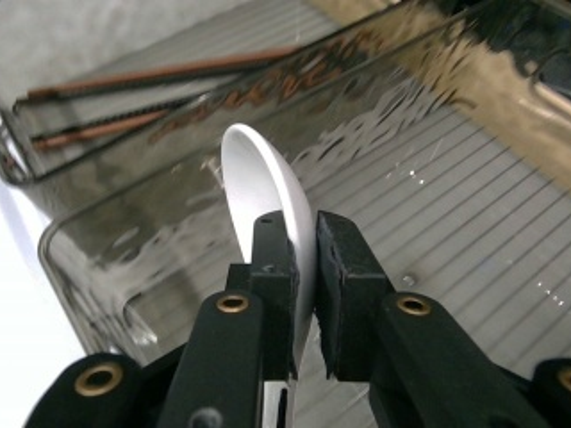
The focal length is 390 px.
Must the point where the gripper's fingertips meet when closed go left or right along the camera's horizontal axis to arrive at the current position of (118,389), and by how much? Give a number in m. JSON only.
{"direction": "left", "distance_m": 0.025}

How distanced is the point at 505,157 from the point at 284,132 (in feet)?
0.487

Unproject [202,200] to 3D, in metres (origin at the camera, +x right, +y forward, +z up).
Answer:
(-0.040, 0.184, 0.006)

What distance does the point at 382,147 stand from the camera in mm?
247

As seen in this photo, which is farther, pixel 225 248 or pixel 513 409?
pixel 225 248

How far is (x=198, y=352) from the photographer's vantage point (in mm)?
56

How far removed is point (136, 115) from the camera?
25.2 centimetres

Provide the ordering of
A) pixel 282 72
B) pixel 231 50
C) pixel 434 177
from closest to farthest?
pixel 282 72 → pixel 434 177 → pixel 231 50

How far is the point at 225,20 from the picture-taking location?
0.310 metres

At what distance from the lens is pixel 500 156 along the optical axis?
0.245 m

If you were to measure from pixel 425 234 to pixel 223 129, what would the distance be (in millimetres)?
122

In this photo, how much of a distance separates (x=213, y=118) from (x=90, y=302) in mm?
89

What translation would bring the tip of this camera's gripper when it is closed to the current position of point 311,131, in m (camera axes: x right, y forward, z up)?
(0.011, 0.080, 0.047)

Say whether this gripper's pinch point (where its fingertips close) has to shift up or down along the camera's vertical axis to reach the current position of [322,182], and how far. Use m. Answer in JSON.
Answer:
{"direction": "up", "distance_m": 0.025}

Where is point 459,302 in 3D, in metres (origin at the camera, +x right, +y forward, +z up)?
(0.085, 0.195, -0.043)

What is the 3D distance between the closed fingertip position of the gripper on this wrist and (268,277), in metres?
0.040

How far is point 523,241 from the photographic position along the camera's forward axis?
0.703 feet

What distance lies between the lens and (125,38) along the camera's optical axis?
0.276 m

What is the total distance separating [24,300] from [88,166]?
0.314ft

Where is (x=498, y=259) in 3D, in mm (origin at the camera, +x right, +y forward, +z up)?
(111, 208, -24)

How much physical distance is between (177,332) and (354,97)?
143 mm

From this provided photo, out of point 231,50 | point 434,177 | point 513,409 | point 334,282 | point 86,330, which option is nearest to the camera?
point 513,409

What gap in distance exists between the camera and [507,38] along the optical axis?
0.225m

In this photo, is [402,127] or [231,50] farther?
[231,50]

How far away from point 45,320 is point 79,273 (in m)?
0.066

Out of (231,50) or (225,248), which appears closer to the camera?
(225,248)

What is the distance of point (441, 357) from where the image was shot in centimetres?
5.7
